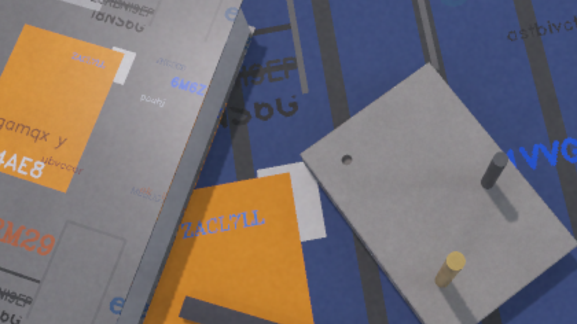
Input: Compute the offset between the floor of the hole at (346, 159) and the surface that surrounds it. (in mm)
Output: 3 millimetres
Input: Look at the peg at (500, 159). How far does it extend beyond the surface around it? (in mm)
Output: 37 millimetres
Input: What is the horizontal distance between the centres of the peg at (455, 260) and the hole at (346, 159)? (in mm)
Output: 58 millimetres
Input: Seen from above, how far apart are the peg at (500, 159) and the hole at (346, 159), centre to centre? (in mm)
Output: 54 millimetres
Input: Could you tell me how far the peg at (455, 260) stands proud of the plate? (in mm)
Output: 61 millimetres
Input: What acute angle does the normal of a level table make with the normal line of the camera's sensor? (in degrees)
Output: 16°
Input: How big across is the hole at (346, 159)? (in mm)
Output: 4 millimetres
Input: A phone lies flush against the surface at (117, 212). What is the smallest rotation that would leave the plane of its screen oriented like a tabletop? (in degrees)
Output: 0°
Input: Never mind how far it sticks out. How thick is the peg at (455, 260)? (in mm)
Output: 6 millimetres
